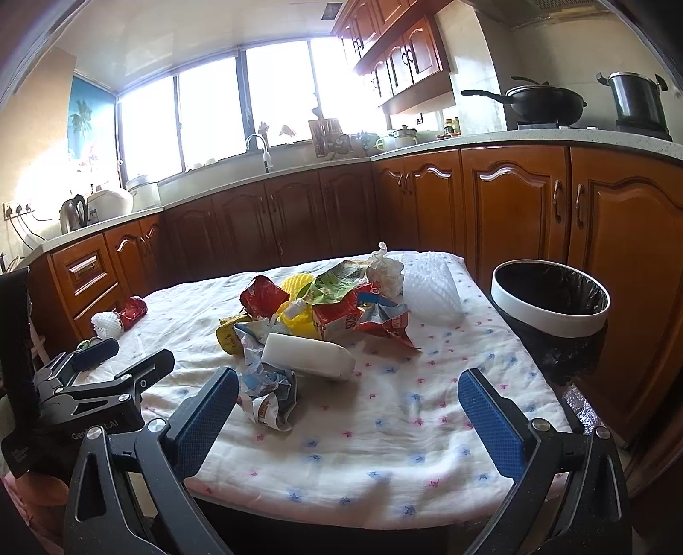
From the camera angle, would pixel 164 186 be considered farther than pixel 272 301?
Yes

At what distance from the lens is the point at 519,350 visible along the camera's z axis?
0.771 ft

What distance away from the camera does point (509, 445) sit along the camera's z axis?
61 millimetres

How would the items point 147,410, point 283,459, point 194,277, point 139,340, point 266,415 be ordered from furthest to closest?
point 194,277, point 139,340, point 147,410, point 266,415, point 283,459

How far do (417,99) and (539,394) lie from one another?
6.817 ft

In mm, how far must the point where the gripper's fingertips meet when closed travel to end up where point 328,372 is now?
97

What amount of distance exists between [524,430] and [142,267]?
1471 millimetres

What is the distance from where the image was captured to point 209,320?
420 millimetres

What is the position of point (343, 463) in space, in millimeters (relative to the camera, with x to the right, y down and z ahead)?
(-2, 127, 166)

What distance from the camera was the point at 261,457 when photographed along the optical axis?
6.89 inches

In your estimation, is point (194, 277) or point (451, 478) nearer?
point (451, 478)

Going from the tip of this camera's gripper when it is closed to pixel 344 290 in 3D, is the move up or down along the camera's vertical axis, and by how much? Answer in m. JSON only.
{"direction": "up", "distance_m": 0.039}

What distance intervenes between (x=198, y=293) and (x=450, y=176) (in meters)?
0.955

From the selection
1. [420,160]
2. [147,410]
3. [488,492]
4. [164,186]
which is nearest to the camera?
[488,492]

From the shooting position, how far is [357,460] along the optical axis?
16.9 centimetres

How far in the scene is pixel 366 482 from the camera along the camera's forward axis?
14.4cm

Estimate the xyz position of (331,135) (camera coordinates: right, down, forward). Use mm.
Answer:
(-123, -1218, 1768)

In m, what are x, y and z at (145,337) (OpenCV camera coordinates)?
(-0.393, 0.087, 0.397)

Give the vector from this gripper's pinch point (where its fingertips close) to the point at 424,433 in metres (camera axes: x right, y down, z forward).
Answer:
(0.061, 0.075, 0.053)

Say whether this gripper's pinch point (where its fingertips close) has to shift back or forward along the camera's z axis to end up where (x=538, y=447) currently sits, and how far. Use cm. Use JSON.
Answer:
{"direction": "back", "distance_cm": 7.8}

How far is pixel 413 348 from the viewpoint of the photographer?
0.281m

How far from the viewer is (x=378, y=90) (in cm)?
162.0

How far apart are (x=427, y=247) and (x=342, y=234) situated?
66.7cm

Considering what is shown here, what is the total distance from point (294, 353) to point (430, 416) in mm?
132

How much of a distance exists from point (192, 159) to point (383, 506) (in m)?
2.556

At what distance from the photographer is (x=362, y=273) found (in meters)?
0.353

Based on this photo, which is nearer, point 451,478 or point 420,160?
point 451,478
